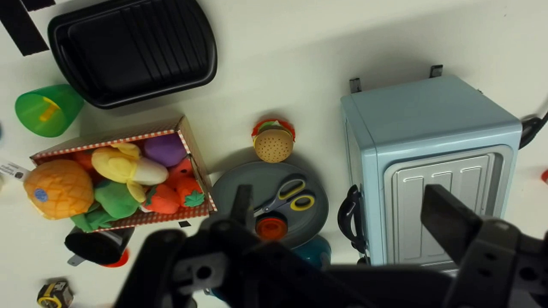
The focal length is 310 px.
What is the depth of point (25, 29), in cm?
49.9
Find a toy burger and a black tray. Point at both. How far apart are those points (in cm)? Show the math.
Toy burger: at (274, 143), depth ≈ 53.8 cm
Black tray: at (137, 47), depth ≈ 51.0 cm
Difference across the image ≈ 27.0 cm
Depth difference = 53.8 - 51.0 = 2.8 cm
Straight-line distance = sqrt(difference across the image^2 + depth difference^2) = sqrt(27.0^2 + 2.8^2) = 27.1 cm
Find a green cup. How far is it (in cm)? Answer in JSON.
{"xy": [64, 102], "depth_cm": 51.0}
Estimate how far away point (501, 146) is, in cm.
36.0
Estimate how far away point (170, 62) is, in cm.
52.2
